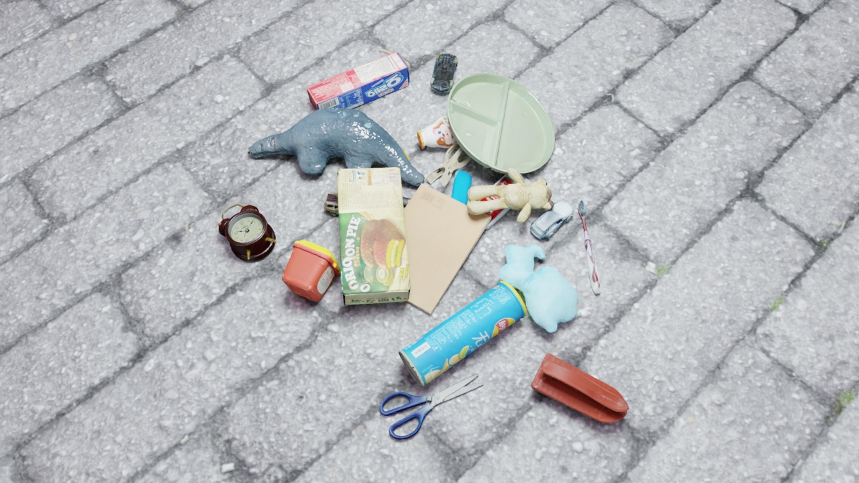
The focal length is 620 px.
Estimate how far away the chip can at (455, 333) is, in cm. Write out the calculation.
Edges: (409, 370), (521, 293)
Physical span across the view ≈ 22.1 cm
Apparent span = √((521 - 409)² + (370 - 293)²) = 136 px
Distance from the camera = focal length · physical span / apparent span = 620 · 22.1 / 136 = 100.8 cm
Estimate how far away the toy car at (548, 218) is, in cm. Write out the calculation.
Edges: (533, 236), (569, 204)
Physical span across the view ≈ 8.7 cm
Apparent span = √((569 - 533)² + (236 - 204)²) = 48 px
Distance from the camera = focal length · physical span / apparent span = 620 · 8.7 / 48 = 112.4 cm
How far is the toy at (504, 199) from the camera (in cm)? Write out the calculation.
Edges: (467, 193), (551, 206)
Physical span across the view ≈ 15.3 cm
Apparent span = √((551 - 467)² + (206 - 193)²) = 85 px
Distance from the camera = focal length · physical span / apparent span = 620 · 15.3 / 85 = 111.6 cm
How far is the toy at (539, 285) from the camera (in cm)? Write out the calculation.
Edges: (506, 245), (568, 321)
Physical span across the view ≈ 16.5 cm
Apparent span = √((568 - 506)² + (321 - 245)²) = 98 px
Distance from the camera = focal length · physical span / apparent span = 620 · 16.5 / 98 = 104.4 cm
